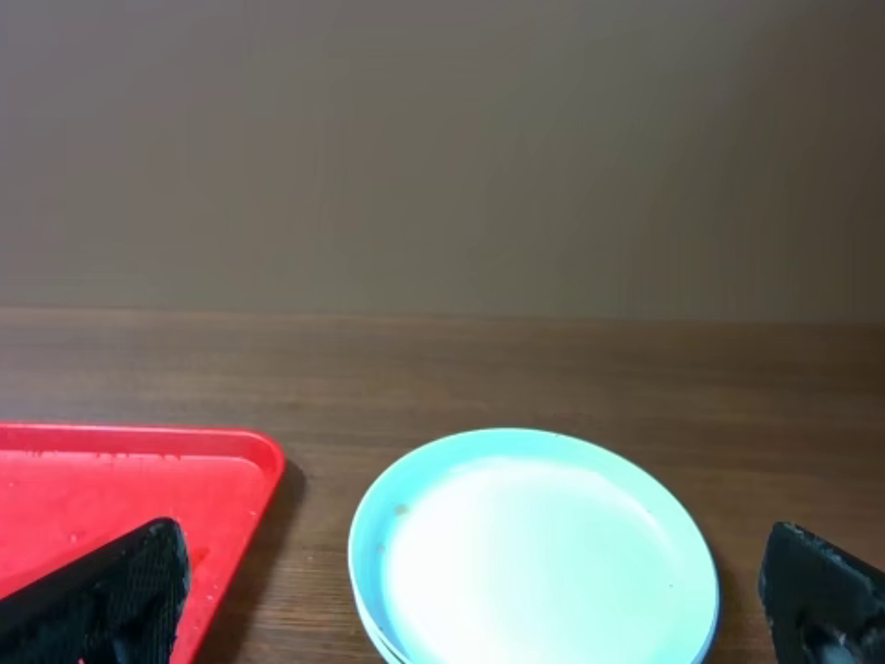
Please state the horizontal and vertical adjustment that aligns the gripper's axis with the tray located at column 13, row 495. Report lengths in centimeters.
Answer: left by 29.0cm and down by 17.7cm
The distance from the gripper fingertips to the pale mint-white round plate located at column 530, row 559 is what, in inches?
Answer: 9.8in
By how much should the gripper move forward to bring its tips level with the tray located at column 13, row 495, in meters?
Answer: 0.220m
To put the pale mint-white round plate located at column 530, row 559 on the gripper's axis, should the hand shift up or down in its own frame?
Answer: down
